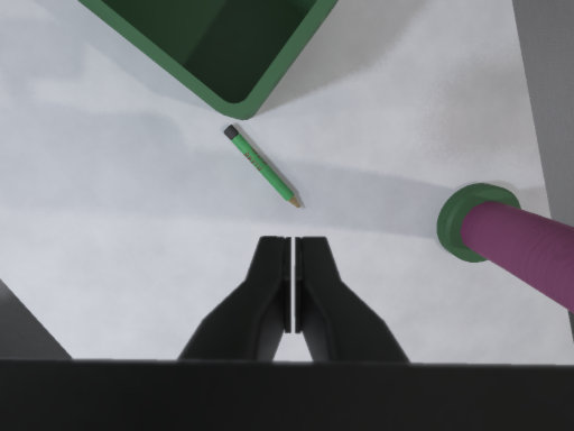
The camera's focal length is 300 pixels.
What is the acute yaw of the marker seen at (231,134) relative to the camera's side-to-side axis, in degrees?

49°

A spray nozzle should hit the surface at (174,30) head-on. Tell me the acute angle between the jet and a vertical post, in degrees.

0°

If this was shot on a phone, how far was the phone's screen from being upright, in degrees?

72°

